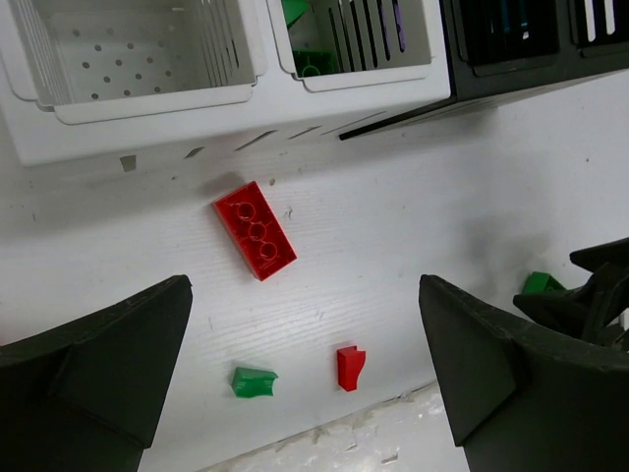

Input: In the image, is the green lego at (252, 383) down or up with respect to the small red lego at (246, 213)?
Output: Down.
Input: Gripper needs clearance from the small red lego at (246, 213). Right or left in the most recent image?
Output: Right.
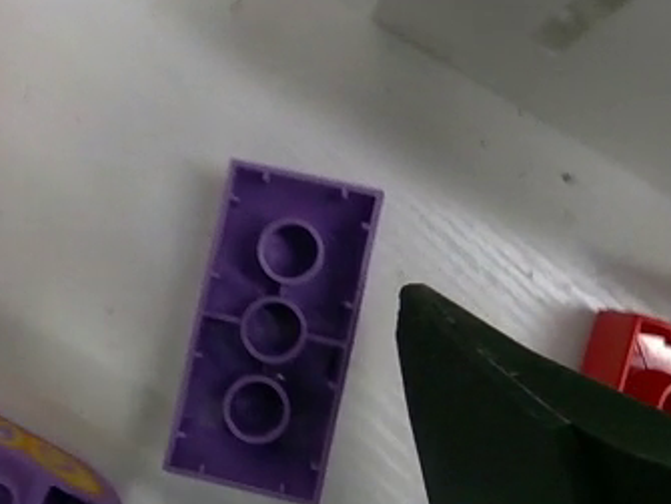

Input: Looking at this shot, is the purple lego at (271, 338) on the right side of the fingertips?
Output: Yes.
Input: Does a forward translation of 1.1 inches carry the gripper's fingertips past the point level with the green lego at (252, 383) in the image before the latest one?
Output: Yes.
